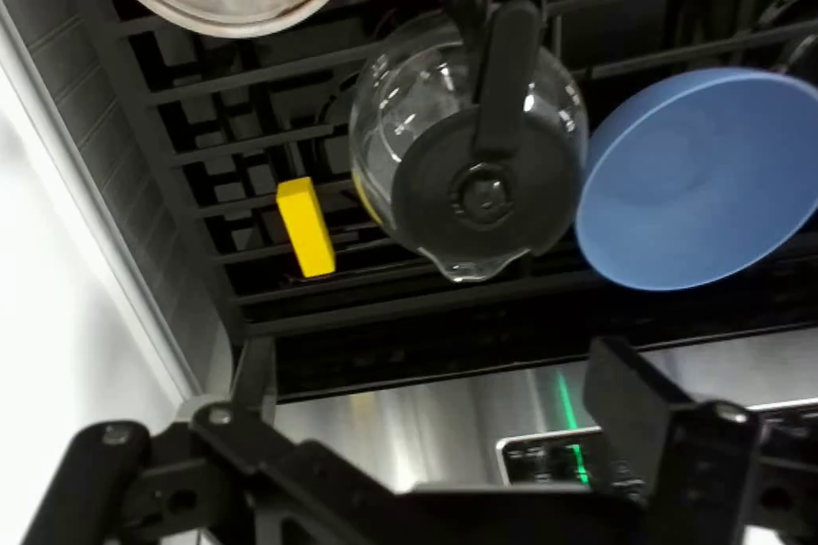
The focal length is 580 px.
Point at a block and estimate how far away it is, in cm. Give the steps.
Location: (305, 227)
Endpoints: (290, 180), (322, 276)
Apparent size = √((322 − 290)² + (276 − 180)²) = 101 px
Actual size ≈ 8.6 cm
Depth = focal length × actual size / apparent size = 580 × 8.6 / 101 = 49.4 cm
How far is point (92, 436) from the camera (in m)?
0.106
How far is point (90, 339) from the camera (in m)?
0.527
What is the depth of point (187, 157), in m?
0.461
